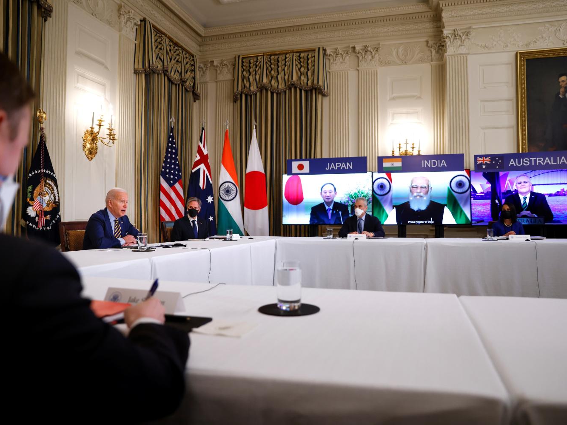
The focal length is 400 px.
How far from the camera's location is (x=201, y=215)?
22.5 ft

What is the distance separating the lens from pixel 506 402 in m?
0.59

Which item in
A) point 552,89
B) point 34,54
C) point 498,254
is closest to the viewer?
point 498,254

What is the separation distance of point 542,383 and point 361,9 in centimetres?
768

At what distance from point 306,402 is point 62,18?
5843 millimetres

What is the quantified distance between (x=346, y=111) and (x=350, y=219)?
285 centimetres

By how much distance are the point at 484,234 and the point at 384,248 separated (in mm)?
3356

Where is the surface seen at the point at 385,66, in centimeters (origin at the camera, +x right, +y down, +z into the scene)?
(186, -266, 728)

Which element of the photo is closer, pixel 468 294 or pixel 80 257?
pixel 80 257

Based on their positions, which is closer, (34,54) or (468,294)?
(468,294)

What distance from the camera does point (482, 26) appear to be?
6.58 metres

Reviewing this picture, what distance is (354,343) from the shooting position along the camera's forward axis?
84cm

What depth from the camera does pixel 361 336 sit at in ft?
2.89

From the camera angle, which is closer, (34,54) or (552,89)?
(34,54)

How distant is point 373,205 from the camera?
653 cm

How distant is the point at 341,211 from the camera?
21.8 ft

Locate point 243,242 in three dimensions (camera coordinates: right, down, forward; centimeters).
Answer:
(-41, 31, 406)

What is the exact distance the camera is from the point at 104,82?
5729 mm

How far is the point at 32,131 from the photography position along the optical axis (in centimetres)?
461

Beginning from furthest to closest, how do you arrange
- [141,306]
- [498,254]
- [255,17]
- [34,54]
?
[255,17]
[34,54]
[498,254]
[141,306]

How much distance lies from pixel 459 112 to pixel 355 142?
181cm

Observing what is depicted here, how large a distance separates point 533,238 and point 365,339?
416 centimetres

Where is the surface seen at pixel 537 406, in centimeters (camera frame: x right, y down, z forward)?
(37, 28, 58)
